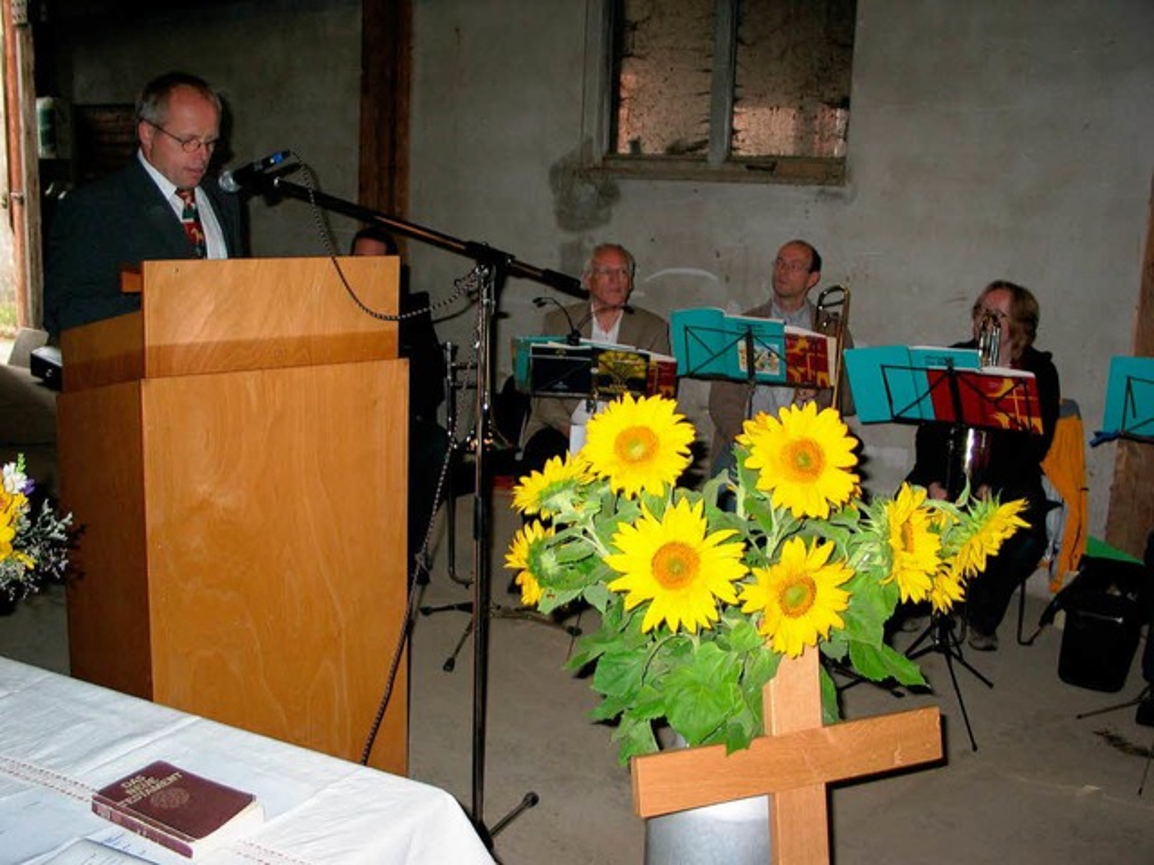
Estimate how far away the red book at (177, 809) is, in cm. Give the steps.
Edges: (109, 784), (245, 834)
Real span across the view ≈ 15.1 cm
Apparent span = √((245 - 109)² + (834 - 784)²) = 145 px
Focal length ≈ 1060 px
Depth = focal length · real span / apparent span = 1060 · 15.1 / 145 = 110.4 cm
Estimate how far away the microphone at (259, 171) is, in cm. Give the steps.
Edges: (218, 184), (296, 159)
Real span across the view ≈ 19.6 cm
Apparent span = √((296 - 218)² + (184 - 159)²) = 82 px
Depth = focal length · real span / apparent span = 1060 · 19.6 / 82 = 253.4 cm
